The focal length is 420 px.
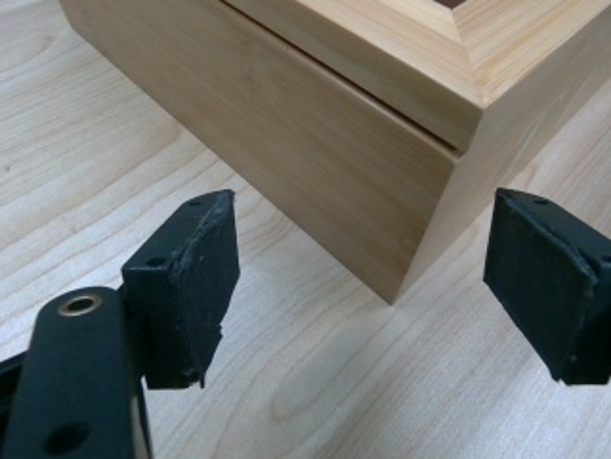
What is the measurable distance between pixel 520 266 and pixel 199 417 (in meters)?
0.098

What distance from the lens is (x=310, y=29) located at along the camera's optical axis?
9.5cm

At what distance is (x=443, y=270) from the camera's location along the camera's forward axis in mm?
152

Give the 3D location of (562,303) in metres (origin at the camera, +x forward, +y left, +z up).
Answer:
(0.072, -0.047, -0.013)

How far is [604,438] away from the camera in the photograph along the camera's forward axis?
0.395ft

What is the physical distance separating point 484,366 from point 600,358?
0.067m

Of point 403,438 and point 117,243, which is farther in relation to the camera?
point 117,243

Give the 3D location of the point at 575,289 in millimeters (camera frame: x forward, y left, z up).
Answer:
(68, -47, -10)

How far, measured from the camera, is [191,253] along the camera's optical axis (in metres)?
0.079

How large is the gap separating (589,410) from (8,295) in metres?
0.195

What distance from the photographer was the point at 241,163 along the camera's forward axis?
0.547 ft

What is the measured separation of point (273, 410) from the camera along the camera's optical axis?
0.125 metres

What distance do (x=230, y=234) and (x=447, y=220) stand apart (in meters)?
0.062

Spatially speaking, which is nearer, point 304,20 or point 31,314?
point 304,20

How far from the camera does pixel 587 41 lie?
11.3 cm

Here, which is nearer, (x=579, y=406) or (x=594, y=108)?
(x=579, y=406)

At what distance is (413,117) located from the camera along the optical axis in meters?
0.087

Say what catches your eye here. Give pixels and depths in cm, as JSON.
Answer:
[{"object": "box", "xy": [314, 144], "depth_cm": 11.9}]
